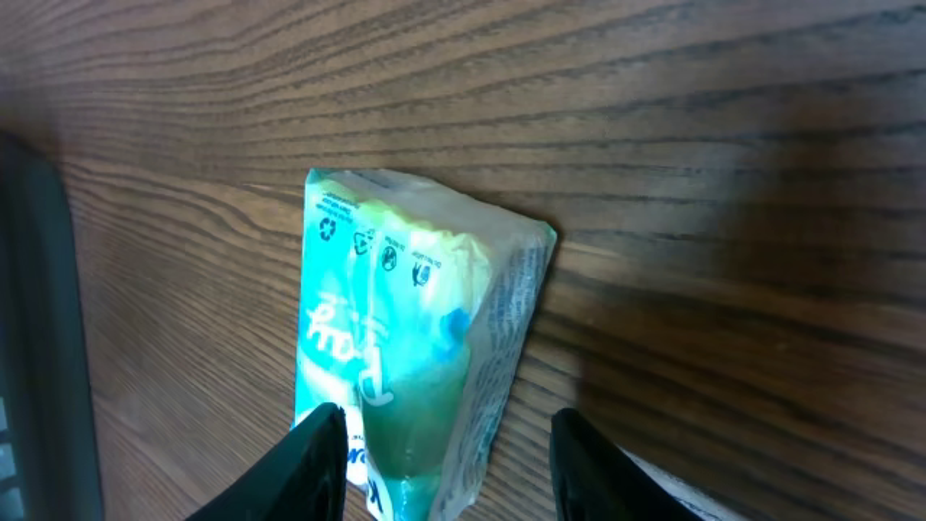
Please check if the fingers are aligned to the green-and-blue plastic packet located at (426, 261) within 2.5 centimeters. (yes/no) No
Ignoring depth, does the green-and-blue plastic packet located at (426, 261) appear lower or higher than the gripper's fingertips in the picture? Higher
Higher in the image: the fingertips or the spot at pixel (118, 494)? The fingertips
